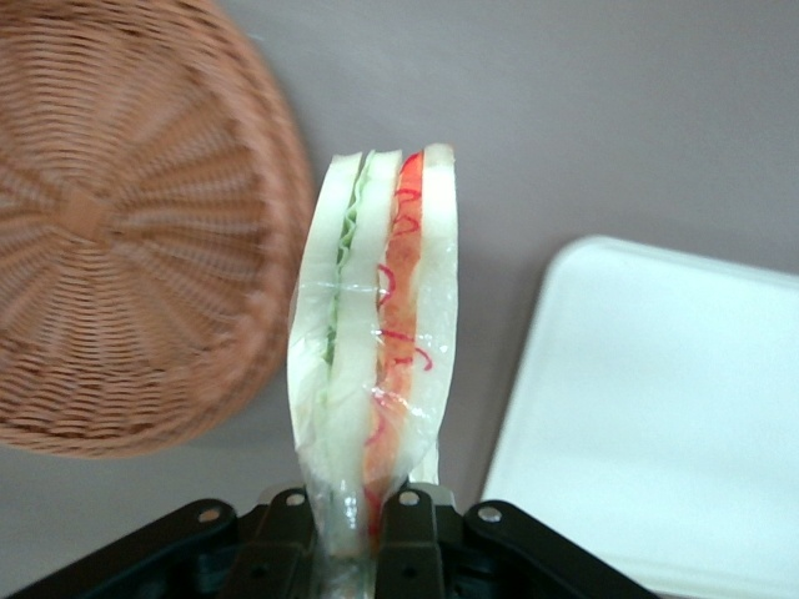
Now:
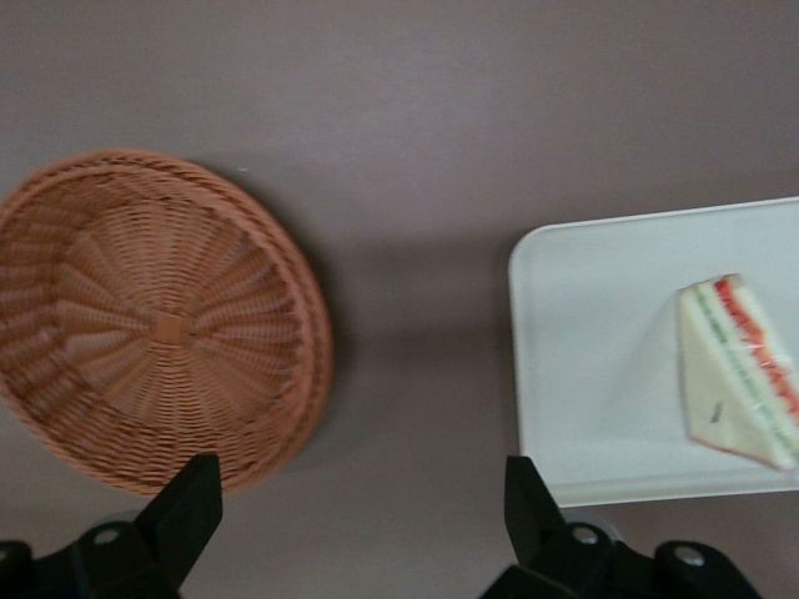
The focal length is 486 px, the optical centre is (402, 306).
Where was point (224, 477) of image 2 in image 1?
[99, 434]
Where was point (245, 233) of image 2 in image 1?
[232, 122]
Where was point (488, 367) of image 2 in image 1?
[478, 386]
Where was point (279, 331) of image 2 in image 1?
[236, 264]
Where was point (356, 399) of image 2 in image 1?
hidden
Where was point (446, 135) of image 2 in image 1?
[528, 87]
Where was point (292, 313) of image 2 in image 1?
[262, 247]
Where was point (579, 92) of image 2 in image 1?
[698, 94]
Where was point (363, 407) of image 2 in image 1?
hidden
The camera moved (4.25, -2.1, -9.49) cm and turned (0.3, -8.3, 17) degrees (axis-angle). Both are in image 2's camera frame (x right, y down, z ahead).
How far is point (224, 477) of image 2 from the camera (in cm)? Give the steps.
Same point in image 1: (99, 434)
Lens distortion: small
With the camera's turn undone = (99, 434) rotated by (-0.3, 8.3, -17) degrees = (234, 496)
Shift in y = 496 - 477 = 19 px
Pixels from centre = 496 - 306 = 190 px
Depth = (focal length * move down - pixels from centre * move ahead) / shift = (486 * (-2.1) - 190 * (-9.49)) / 19 = (-1020.6 - (-1803.1)) / 19 = 782.5 / 19 = 41.2 cm
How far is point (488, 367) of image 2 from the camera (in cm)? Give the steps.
Same point in image 1: (478, 386)
Lens distortion: small
With the camera's turn undone = (478, 386) rotated by (-0.3, 8.3, -17) degrees = (573, 354)
Shift in x = 573 - 488 = 85 px
Pixels from centre = 573 - 402 = 171 px
Depth = (focal length * move right - pixels from centre * move ahead) / shift = (486 * 4.25 - 171 * (-9.49)) / 85 = (2065.5 - (-1622.79)) / 85 = 3688.29 / 85 = 43.4 cm
